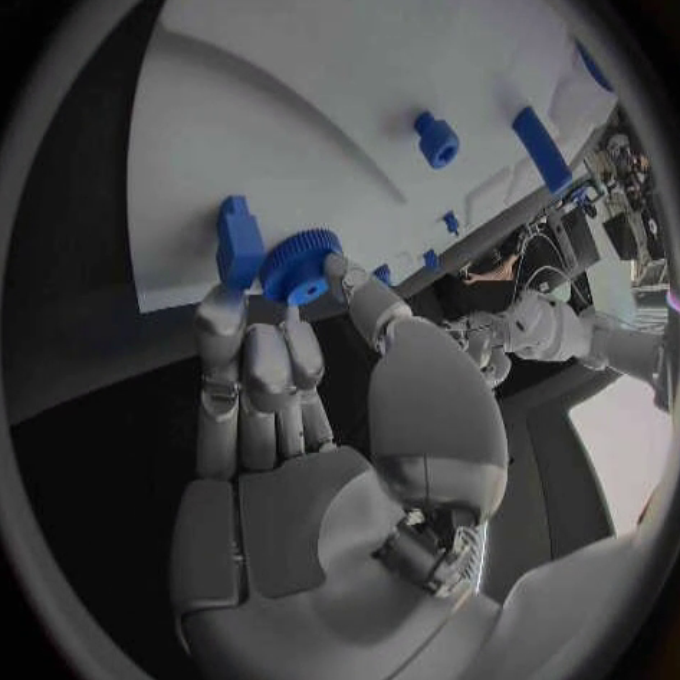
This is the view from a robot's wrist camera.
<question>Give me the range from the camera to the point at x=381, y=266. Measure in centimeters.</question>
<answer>Its depth is about 23 cm.</answer>
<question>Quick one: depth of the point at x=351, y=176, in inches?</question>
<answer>Close to 3 in.</answer>
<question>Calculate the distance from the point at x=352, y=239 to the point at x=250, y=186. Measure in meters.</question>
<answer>Estimated: 0.09 m.</answer>
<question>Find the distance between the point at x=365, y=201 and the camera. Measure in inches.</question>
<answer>Maybe 4 in.</answer>
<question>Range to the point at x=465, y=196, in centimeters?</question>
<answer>Close to 15 cm.</answer>
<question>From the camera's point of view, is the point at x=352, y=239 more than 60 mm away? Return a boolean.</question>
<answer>True</answer>
